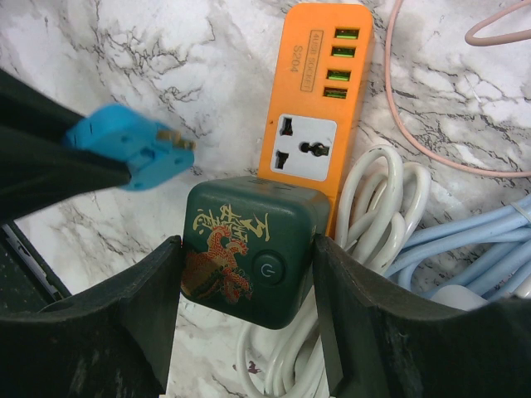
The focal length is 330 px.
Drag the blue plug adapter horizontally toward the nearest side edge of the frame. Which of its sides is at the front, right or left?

left

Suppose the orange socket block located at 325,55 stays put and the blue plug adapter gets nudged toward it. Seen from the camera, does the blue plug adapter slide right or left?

right

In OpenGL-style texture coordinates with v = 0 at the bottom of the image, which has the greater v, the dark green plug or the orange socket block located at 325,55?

the orange socket block

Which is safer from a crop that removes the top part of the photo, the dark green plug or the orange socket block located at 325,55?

the dark green plug

